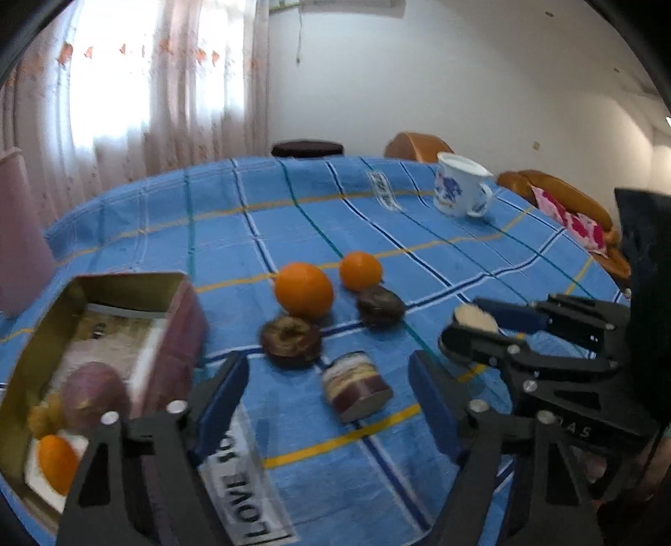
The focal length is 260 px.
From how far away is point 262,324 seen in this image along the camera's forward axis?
0.191 metres

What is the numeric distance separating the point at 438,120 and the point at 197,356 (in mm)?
2679

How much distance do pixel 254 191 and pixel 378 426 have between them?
343mm

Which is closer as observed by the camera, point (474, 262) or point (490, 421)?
point (490, 421)

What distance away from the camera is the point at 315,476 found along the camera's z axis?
109 millimetres

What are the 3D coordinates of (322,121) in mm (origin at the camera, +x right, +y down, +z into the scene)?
(-52, -1587, 2093)

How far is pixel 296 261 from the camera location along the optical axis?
0.260m

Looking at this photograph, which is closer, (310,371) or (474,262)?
(310,371)

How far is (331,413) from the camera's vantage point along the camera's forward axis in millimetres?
141

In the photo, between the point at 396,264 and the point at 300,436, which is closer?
the point at 300,436

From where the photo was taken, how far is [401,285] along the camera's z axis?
0.785 ft

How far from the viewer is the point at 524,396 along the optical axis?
76 millimetres

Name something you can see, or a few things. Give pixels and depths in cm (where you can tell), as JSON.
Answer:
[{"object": "orange", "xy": [57, 464]}, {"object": "purple fruit", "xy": [94, 395]}, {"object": "open tin box", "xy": [126, 282], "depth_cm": 16.1}]

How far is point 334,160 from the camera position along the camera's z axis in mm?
402

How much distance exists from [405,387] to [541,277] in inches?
11.46

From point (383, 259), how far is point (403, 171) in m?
0.265

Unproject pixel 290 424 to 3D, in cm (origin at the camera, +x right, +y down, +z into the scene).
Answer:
(-2.2, 8.0, 13.3)

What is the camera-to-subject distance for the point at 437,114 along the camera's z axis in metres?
1.880
